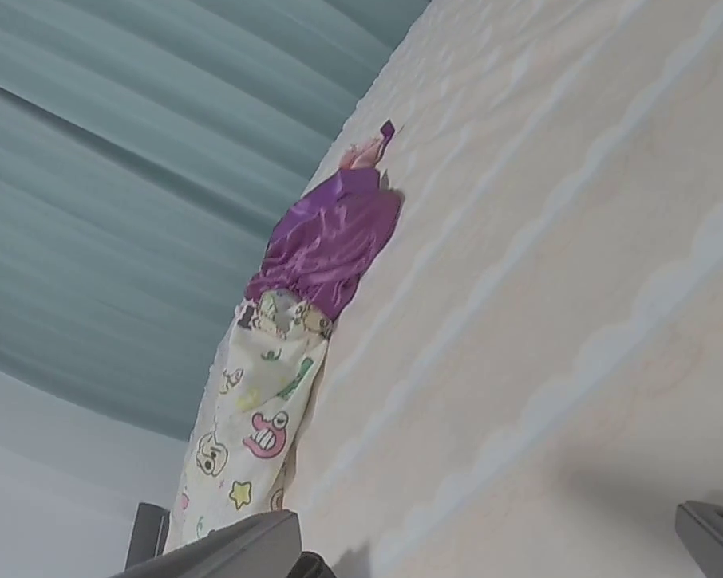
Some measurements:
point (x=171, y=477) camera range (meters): 2.4
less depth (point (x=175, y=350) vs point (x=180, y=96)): point (x=180, y=96)
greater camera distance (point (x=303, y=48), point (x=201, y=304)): point (x=201, y=304)
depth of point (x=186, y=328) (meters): 2.1
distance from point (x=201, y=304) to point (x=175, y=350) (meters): 0.4
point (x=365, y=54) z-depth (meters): 1.4
